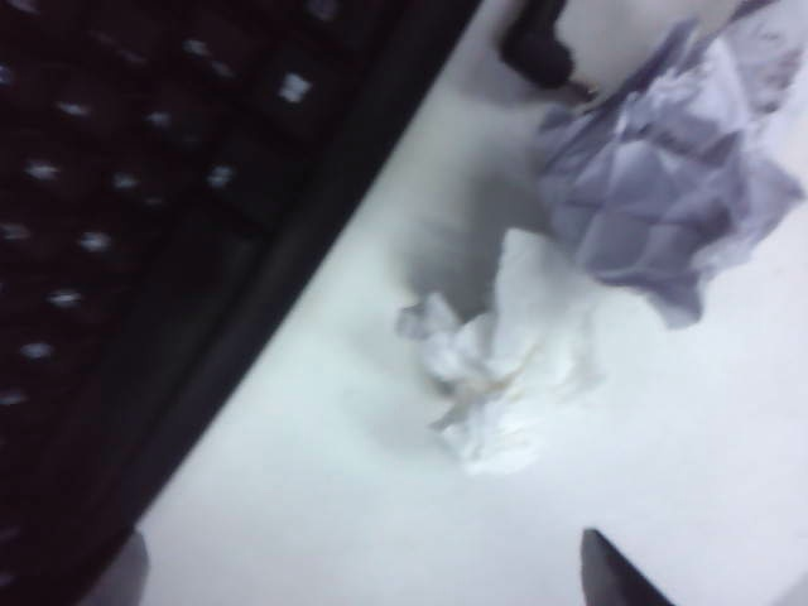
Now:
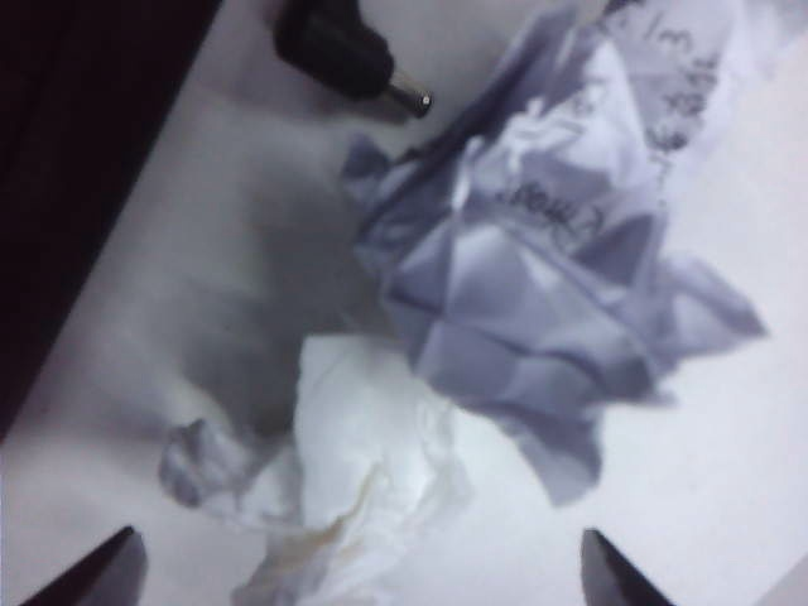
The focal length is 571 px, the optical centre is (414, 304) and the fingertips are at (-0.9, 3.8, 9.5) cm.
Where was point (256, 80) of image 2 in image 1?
[480, 81]
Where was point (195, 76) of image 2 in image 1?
[443, 76]
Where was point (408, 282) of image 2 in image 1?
[579, 191]
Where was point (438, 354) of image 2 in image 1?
[596, 237]
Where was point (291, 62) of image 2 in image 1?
[508, 63]
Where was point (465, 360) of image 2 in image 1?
[614, 238]
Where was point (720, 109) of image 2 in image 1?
[802, 84]
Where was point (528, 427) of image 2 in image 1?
[653, 289]
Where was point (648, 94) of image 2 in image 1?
[751, 77]
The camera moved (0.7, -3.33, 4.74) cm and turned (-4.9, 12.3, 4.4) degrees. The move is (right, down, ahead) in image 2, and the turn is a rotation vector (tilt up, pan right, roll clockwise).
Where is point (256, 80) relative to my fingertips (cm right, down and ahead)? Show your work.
Same point in image 1: (480, 81)
Lens distortion: small
Corrected for the turn = (480, 81) rotated by (4.9, -12.3, -4.4) degrees = (337, 22)
Parallax in x = 337 - 256 = 81 px
Pixels from centre = 337 - 414 = -77 px
Depth = (focal length * move right - pixels from centre * move ahead) / parallax = (571 * 0.7 - (-77) * 4.74) / 81 = (399.7 - (-364.98)) / 81 = 764.68 / 81 = 9.4 cm
Right of the camera = (x - centre x) * depth / focal length = (256 - 414) * 9.4 / 571 = -2.6 cm
Down from the camera = (y - centre y) * depth / focal length = (80 - 304) * 9.4 / 571 = -3.7 cm
Offset = (right, down, depth) - fingertips = (-2.6, -3.7, 9.4) - (-0.9, 3.8, 9.5) = (-1.7, -7.5, -0.1) cm
Would closing now pinch that exact spot? no
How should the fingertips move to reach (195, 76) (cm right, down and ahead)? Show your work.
Same point in image 1: (443, 76)
Lens distortion: small
Corrected for the turn = (443, 76) rotated by (4.9, -12.3, -4.4) degrees = (298, 16)
Parallax in x = 298 - 195 = 103 px
Pixels from centre = 298 - 414 = -116 px
Depth = (focal length * move right - pixels from centre * move ahead) / parallax = (571 * 0.7 - (-116) * 4.74) / 103 = (399.7 - (-549.84)) / 103 = 949.54 / 103 = 9.2 cm
Right of the camera = (x - centre x) * depth / focal length = (195 - 414) * 9.2 / 571 = -3.5 cm
Down from the camera = (y - centre y) * depth / focal length = (76 - 304) * 9.2 / 571 = -3.7 cm
Offset = (right, down, depth) - fingertips = (-3.5, -3.7, 9.2) - (-0.9, 3.8, 9.5) = (-2.6, -7.5, -0.3) cm
Would closing now pinch that exact spot? no
